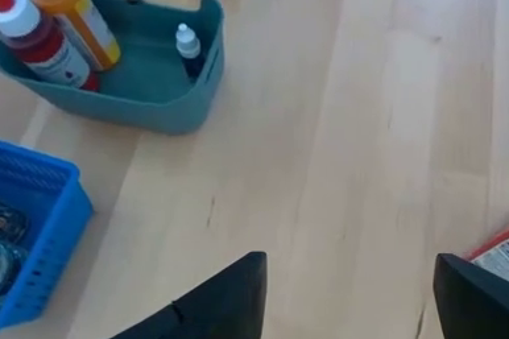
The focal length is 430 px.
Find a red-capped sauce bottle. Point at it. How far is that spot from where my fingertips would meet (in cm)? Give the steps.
Where the fingertips would meet: at (349, 271), depth ≈ 11.0 cm
Red-capped sauce bottle: at (32, 34), depth ≈ 28.1 cm
Forward = object depth − fingertip depth = 28.1 − 11.0 = 17.1 cm
Right of the fingertips ≈ -19.5 cm
Down from the fingertips ≈ -12.7 cm
Straight-line distance = √(forward² + right² + down²) = √(17.1² + (-19.5)² + (-12.7)²) = 28.9 cm
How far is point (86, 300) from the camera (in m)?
0.30
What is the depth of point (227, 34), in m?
0.38
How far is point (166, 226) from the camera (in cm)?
32.0
